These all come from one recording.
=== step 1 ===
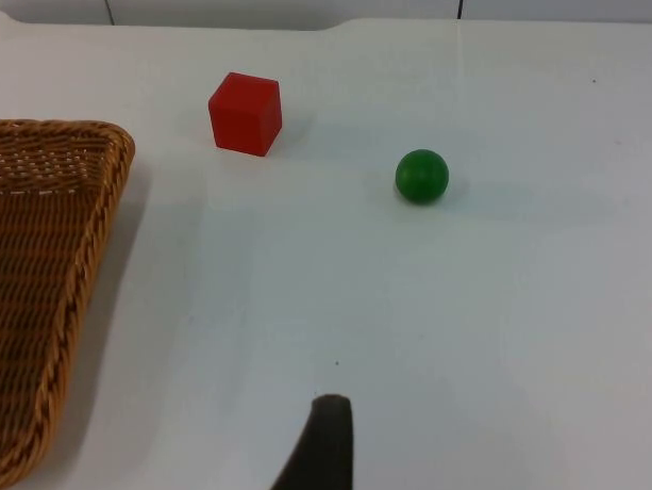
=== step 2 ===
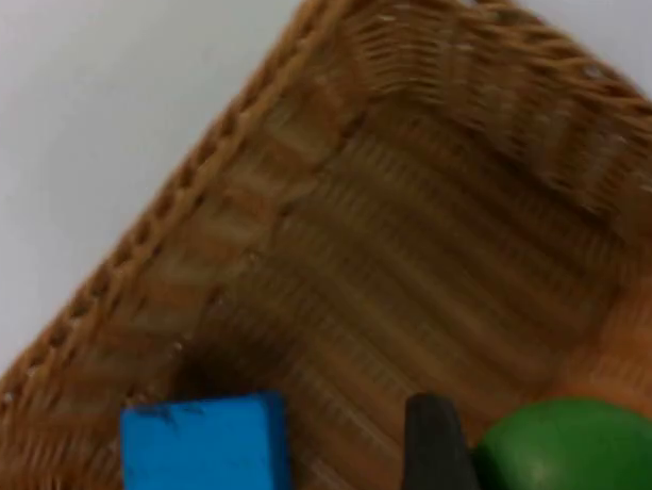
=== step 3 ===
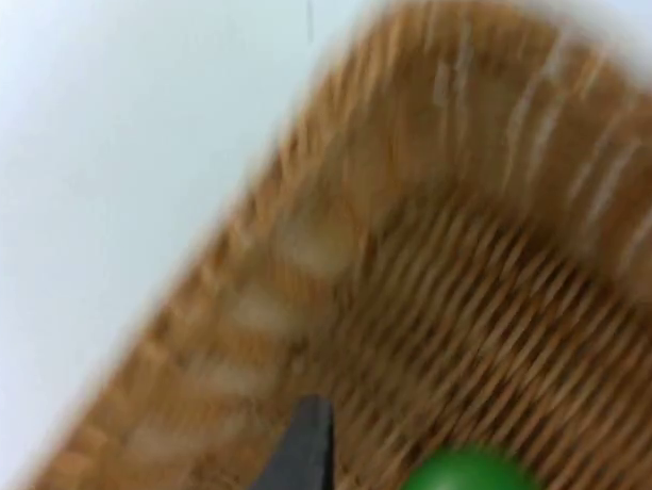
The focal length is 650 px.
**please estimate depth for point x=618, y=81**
~18.9 cm

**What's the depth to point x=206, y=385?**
~20.0 cm

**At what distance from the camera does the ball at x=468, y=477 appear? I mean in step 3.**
~21.5 cm

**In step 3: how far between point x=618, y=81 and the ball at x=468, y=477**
~13.2 cm

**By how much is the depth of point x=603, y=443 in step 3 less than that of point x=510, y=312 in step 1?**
24.5 cm

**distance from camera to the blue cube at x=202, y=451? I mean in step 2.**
~21.7 cm

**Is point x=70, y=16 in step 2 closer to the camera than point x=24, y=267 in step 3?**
nope

